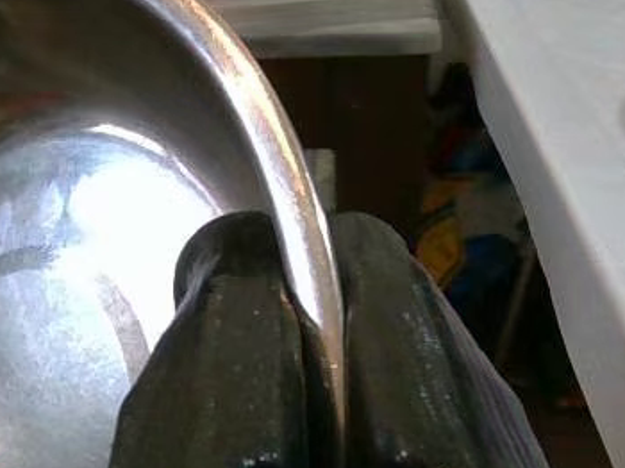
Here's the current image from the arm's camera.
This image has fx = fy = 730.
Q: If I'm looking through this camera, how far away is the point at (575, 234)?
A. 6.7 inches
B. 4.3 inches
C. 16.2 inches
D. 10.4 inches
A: D. 10.4 inches
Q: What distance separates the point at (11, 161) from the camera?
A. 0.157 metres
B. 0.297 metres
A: A. 0.157 metres
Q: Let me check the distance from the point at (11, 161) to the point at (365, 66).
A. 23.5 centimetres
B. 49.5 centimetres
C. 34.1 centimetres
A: C. 34.1 centimetres
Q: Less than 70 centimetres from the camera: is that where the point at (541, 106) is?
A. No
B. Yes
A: B. Yes
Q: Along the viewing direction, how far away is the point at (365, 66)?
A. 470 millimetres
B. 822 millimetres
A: A. 470 millimetres
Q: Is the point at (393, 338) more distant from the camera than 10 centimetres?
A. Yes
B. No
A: B. No
